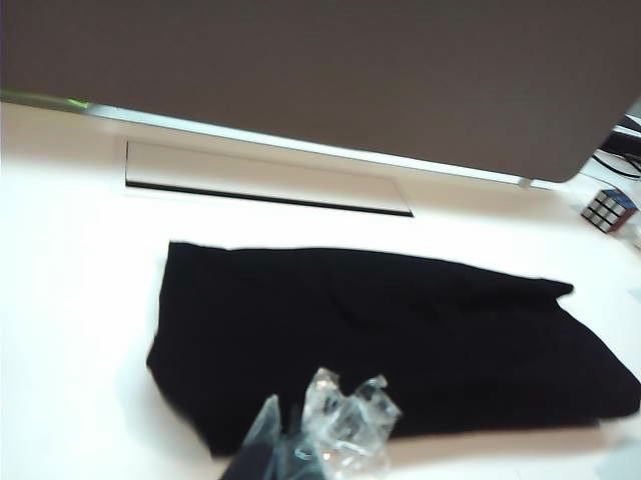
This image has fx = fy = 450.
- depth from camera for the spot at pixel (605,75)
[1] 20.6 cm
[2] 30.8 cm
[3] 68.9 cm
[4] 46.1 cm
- 3
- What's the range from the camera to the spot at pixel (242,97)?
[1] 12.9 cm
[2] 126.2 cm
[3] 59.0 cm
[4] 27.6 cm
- 3
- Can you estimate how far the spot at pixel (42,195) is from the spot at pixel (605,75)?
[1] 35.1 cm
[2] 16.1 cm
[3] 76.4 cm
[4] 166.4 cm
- 3
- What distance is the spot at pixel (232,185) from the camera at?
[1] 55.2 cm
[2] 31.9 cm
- 1
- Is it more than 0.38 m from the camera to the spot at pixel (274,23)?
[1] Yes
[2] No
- 1
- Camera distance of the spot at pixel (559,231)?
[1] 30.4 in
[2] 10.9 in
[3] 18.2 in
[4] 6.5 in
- 1
